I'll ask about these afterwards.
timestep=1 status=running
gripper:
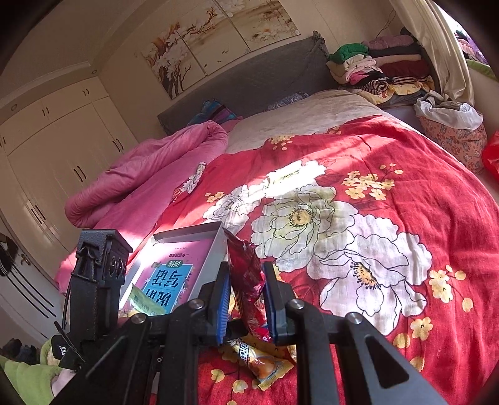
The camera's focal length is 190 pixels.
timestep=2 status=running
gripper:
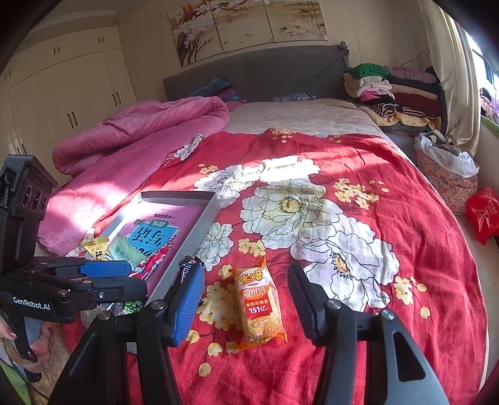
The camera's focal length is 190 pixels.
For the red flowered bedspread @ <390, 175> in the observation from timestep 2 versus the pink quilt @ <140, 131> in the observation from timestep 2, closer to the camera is the red flowered bedspread.
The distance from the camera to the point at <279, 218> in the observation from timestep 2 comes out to 30 centimeters.
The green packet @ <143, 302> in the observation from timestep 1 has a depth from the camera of 26 centimeters.
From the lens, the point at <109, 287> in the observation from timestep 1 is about 11 centimeters away.
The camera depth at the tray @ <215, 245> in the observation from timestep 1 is 30 centimeters.
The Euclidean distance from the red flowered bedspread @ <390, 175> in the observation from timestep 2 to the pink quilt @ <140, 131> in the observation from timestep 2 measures 92 centimeters.
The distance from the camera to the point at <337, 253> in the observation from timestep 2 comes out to 22 centimeters.
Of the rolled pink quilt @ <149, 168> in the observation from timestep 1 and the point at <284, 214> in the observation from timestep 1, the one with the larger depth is the rolled pink quilt @ <149, 168> in the observation from timestep 1.
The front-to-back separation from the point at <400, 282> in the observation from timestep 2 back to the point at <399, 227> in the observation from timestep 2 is 5 centimeters.
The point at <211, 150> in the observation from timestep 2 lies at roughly 60 centimeters from the camera.
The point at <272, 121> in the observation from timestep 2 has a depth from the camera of 89 centimeters.
